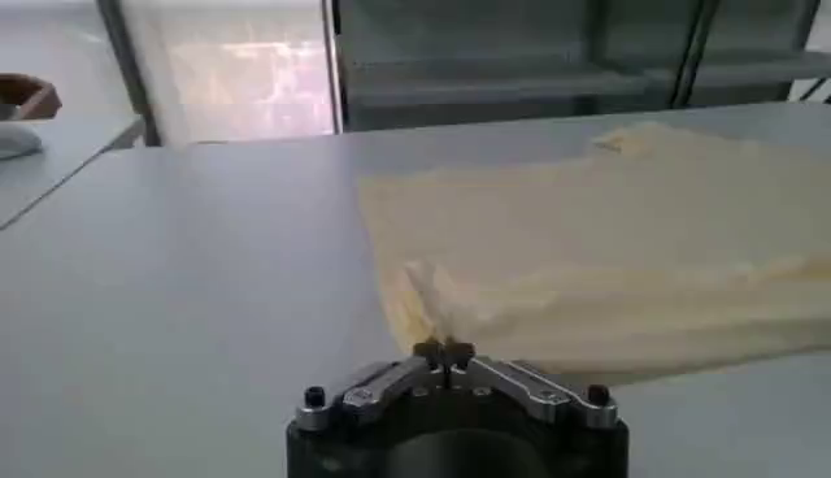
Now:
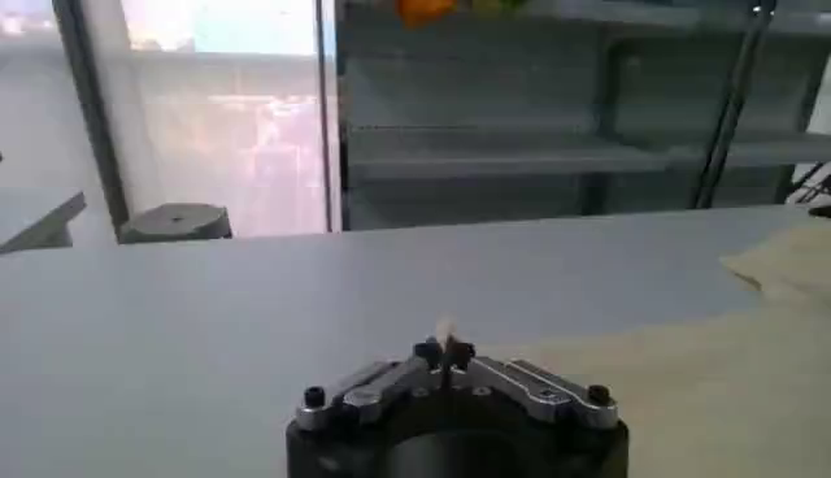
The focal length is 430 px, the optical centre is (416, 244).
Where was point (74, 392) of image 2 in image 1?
[174, 210]
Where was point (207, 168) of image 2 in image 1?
[227, 110]
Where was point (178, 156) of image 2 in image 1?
[202, 101]
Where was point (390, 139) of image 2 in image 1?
[387, 75]
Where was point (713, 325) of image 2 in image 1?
[573, 177]
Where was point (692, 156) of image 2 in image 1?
[667, 79]
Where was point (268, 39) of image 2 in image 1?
out of view
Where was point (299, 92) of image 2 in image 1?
[305, 38]
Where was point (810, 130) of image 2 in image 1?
[809, 48]
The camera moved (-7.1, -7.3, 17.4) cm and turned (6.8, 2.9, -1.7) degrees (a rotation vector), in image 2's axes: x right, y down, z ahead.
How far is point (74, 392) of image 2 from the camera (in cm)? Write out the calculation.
Match in image 1: (174, 210)
Lens distortion: small
Without the rotation = (174, 210) rotated by (-6.8, -2.9, 1.7) degrees = (146, 253)
Disparity in y = 253 - 392 = -139 px
Pixels from centre = 253 - 244 = 9 px
Depth = (focal length * move down - pixels from centre * move ahead) / disparity = (430 * (-7.3) - 9 * 17.4) / (-139) = (-3139 - 156.6) / (-139) = -3295.6 / (-139) = 23.7 cm
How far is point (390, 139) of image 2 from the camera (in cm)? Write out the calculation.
Match in image 1: (387, 75)
Lens distortion: small
Without the rotation = (387, 75) rotated by (-6.8, -2.9, 1.7) degrees = (371, 130)
Disparity in x = 371 - 390 = -19 px
Pixels from centre = 371 - 416 = -45 px
Depth = (focal length * move right - pixels from centre * move ahead) / disparity = (430 * (-7.1) - (-45) * 17.4) / (-19) = (-3053 - (-783)) / (-19) = -2270 / (-19) = 119.5 cm
